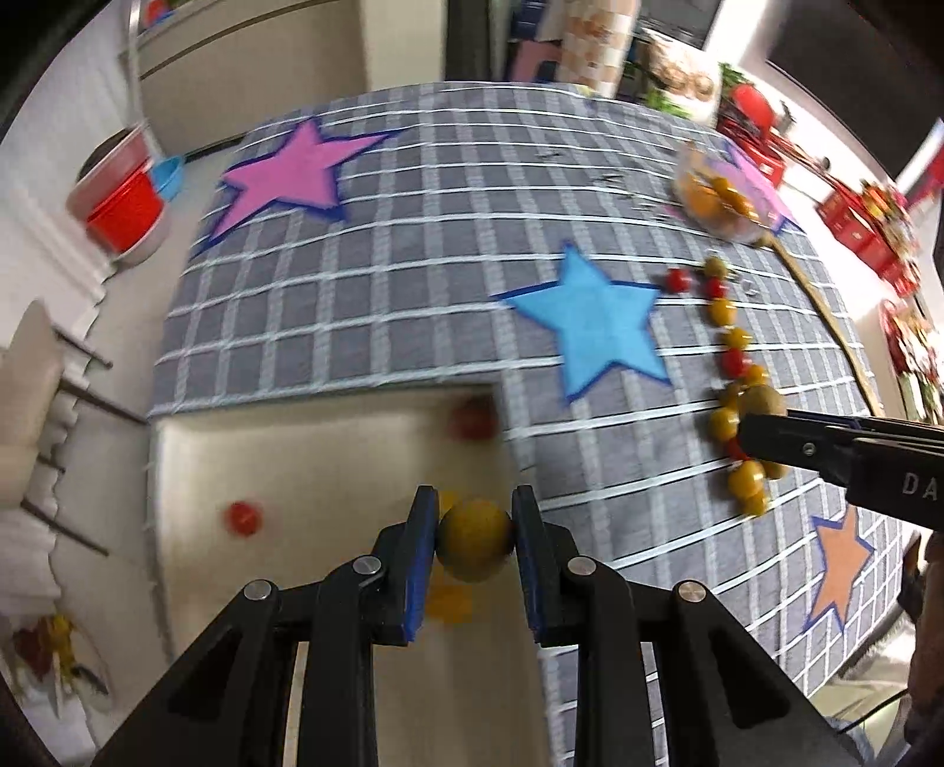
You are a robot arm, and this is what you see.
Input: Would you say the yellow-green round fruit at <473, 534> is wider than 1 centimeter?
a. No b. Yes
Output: b. Yes
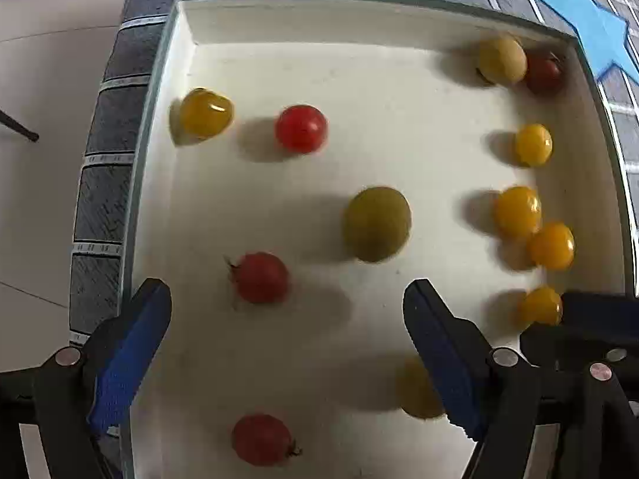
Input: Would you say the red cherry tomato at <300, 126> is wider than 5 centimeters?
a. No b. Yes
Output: a. No
